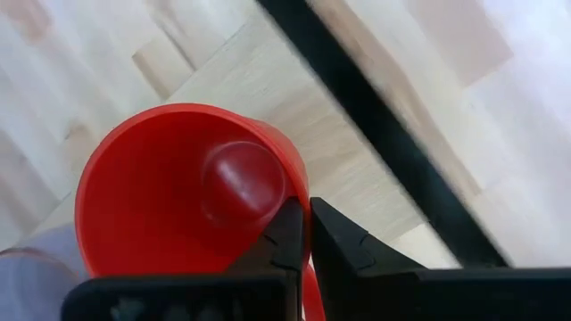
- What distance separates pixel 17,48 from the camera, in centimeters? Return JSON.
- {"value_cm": 30.4}
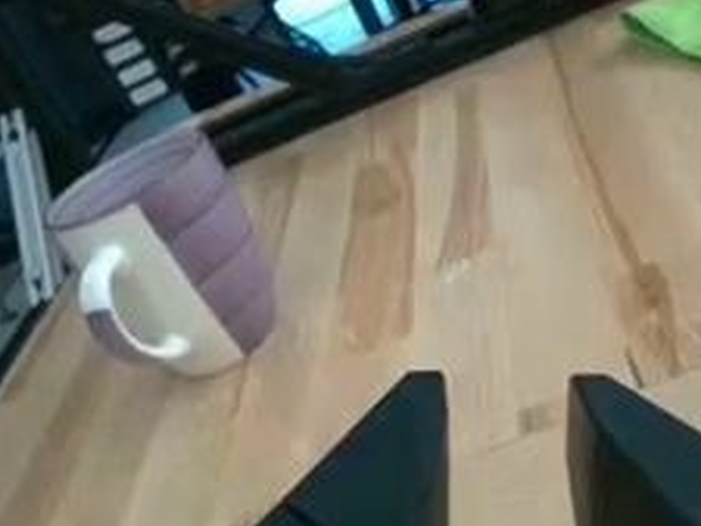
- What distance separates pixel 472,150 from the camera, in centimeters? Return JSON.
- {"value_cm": 59.8}
